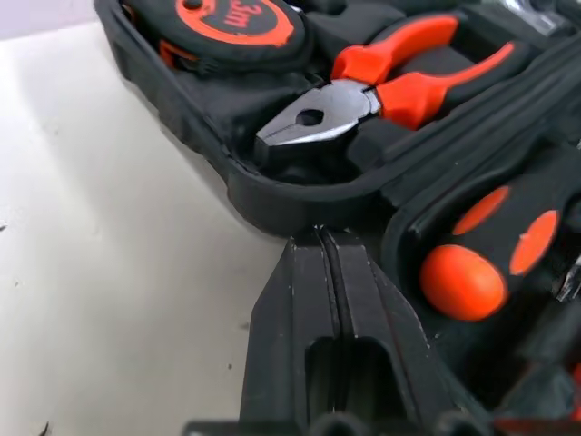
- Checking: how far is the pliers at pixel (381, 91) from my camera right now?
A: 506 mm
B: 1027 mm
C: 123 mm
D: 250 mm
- C
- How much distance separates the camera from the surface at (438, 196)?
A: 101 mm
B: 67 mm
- A
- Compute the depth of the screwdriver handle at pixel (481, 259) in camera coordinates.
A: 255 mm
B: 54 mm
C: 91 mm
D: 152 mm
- C
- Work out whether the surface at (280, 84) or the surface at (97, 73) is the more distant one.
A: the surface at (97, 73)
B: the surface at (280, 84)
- A
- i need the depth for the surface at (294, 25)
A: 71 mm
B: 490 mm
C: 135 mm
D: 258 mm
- C
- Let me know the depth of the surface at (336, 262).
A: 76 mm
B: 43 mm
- A
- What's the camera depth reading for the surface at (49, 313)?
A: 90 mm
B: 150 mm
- A
